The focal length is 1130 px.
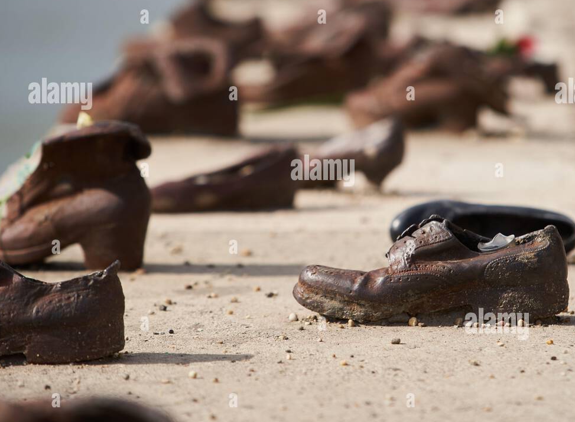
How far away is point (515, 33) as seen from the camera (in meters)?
11.2

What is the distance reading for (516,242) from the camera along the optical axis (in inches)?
141

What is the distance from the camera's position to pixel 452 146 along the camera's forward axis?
286 inches

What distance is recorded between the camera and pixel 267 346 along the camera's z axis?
3497 millimetres

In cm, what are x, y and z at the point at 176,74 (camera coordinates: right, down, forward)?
(-73, -91, 752)

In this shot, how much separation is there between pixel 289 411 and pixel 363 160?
10.3 ft

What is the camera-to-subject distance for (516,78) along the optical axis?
8.58 m

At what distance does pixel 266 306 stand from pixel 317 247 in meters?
0.94

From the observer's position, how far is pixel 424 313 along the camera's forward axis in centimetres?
361

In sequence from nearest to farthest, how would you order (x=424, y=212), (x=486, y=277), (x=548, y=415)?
(x=548, y=415), (x=486, y=277), (x=424, y=212)

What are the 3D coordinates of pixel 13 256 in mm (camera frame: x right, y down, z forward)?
(-1089, 181, 4535)

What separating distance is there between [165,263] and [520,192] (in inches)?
83.9

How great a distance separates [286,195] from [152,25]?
7832mm

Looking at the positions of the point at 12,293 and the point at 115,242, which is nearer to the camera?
the point at 12,293

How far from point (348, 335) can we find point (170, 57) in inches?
173

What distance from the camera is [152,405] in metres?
2.96

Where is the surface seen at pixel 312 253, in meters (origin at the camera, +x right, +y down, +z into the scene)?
(0.11, 0.18, 4.79)

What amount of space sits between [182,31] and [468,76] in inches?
94.3

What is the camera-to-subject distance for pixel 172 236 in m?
5.18

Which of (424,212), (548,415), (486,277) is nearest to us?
(548,415)

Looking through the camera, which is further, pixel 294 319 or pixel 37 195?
pixel 37 195

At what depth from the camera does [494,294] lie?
11.6ft

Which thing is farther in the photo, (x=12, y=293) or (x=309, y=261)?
(x=309, y=261)
